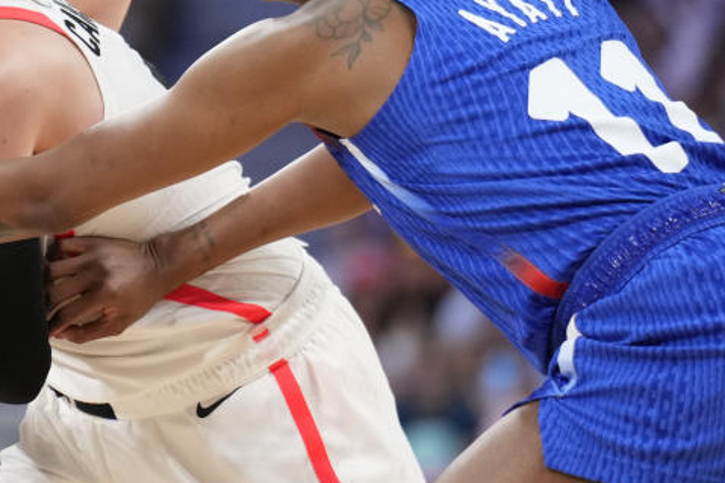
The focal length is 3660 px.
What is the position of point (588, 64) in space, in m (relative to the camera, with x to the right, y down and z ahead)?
(0.34, -0.27, 5.50)

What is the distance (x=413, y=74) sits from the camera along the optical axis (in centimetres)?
539

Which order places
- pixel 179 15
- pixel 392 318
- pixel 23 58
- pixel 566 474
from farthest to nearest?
pixel 179 15 > pixel 392 318 > pixel 23 58 > pixel 566 474

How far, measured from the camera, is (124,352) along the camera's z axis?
678cm

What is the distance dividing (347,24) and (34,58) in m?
0.96

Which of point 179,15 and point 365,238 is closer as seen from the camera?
point 365,238

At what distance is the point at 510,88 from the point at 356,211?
1603mm

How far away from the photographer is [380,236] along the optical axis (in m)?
18.0

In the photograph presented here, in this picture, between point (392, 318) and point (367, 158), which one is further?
point (392, 318)

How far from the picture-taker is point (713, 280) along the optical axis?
5.12 metres

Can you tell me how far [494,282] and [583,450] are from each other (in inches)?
18.6

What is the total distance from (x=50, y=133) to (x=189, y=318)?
636 millimetres

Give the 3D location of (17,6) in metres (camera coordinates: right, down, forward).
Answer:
(-0.60, -0.41, 6.38)

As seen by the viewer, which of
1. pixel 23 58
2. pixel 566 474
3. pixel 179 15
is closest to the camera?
pixel 566 474

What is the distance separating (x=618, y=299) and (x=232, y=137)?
2.16ft

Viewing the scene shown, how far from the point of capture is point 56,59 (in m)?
6.23

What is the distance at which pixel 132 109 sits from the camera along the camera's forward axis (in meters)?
5.81

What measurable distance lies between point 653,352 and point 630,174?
33 centimetres

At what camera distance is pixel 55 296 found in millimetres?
6480

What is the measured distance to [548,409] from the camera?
520cm

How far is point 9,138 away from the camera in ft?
19.7

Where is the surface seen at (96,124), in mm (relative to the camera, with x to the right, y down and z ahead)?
(-419, -183, 5752)
